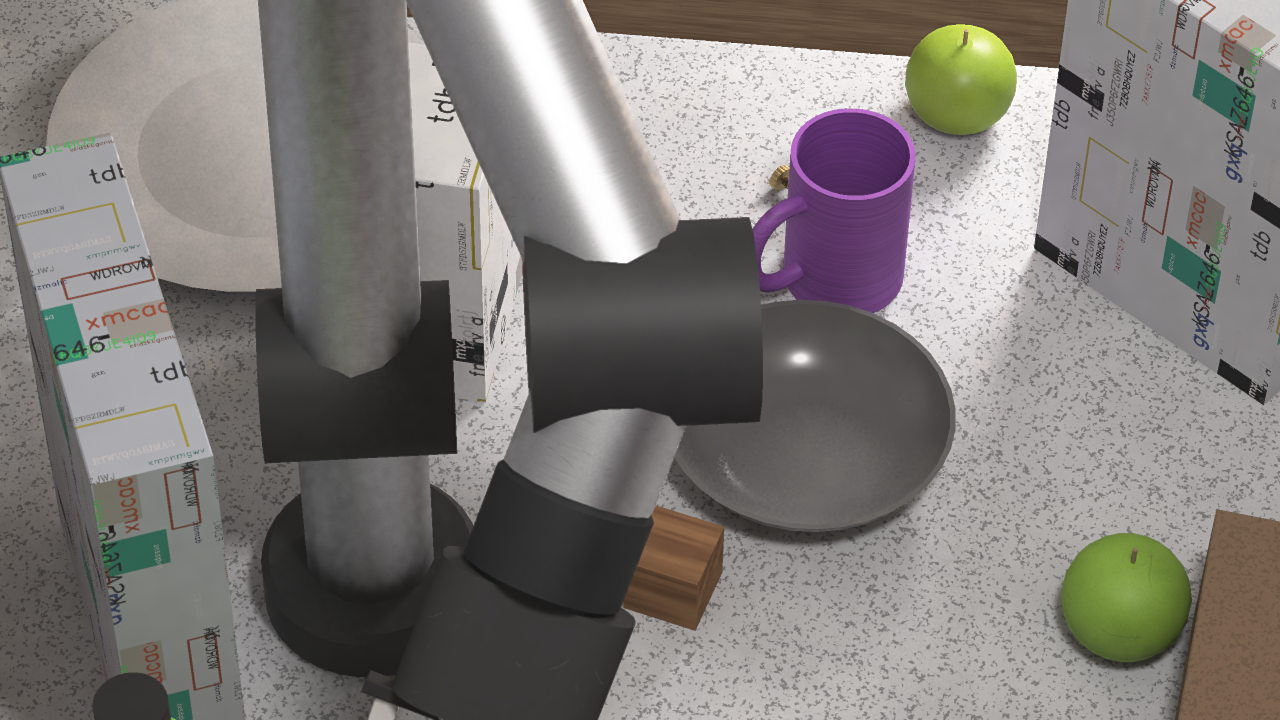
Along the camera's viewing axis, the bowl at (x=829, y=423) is seven feet out.
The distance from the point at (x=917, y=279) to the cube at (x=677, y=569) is one foot.
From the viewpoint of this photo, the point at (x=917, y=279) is seven feet away.
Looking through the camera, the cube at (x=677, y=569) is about six feet away.
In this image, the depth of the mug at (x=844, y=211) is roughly six feet.
